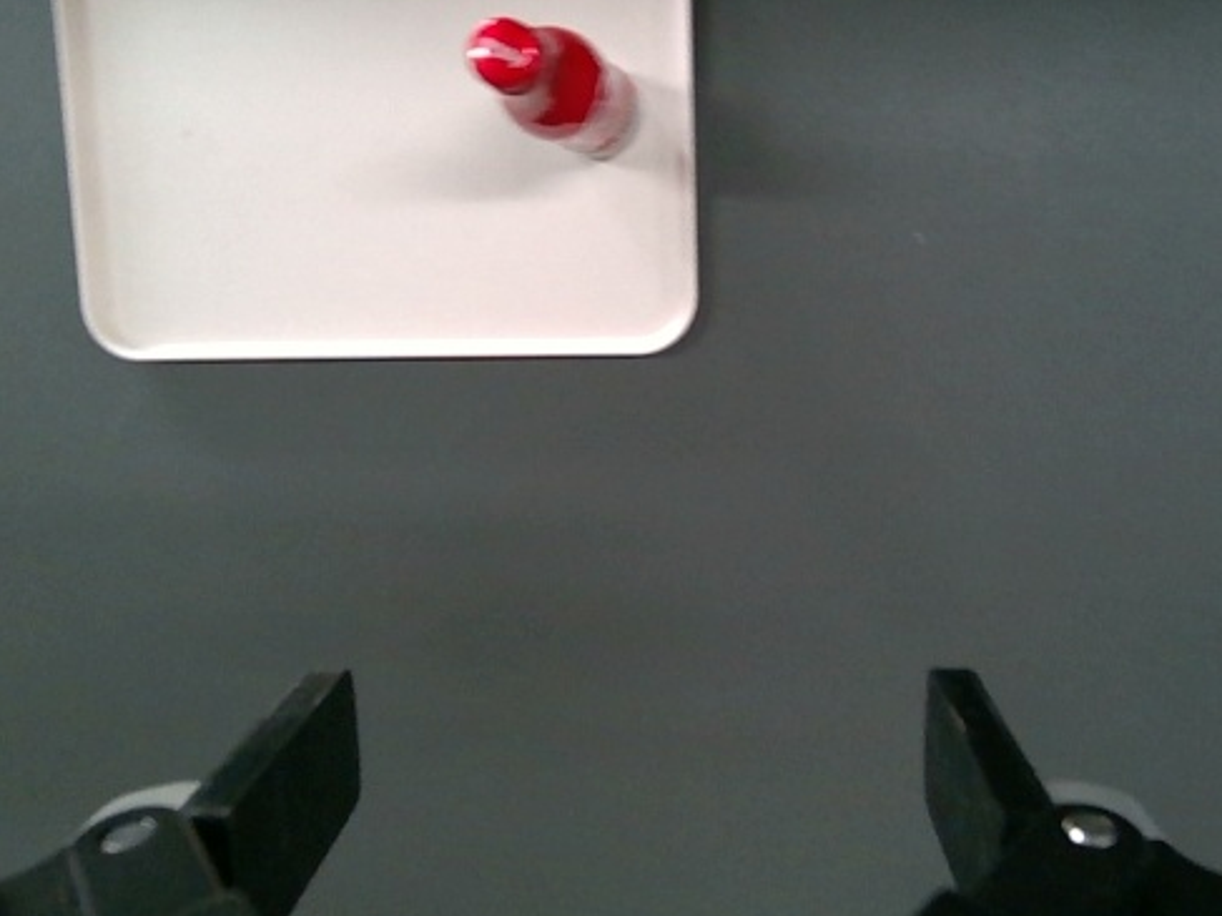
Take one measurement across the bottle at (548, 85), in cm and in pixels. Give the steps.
Actual span ≈ 4.7 cm
Edge pixels: (518, 121), (586, 43)
Span in the image = sqrt((586 - 518)^2 + (121 - 43)^2) = 103 px
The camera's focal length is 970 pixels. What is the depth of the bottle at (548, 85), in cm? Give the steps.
Distance = focal length * actual span / span in the image = 970 * 4.7 / 103 = 44.3 cm
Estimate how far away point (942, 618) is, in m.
0.579
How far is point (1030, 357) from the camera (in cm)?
55.8
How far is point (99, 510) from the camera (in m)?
0.615
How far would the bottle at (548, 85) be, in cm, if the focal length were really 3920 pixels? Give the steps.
Distance = focal length * actual span / span in the image = 3920 * 4.7 / 103 = 178.9 cm
